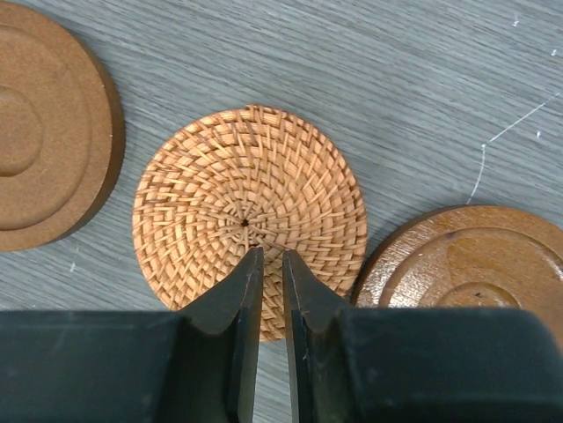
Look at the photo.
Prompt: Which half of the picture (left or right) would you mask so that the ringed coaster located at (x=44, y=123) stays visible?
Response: Right

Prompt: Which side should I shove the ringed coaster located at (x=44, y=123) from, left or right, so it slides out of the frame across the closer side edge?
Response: Right

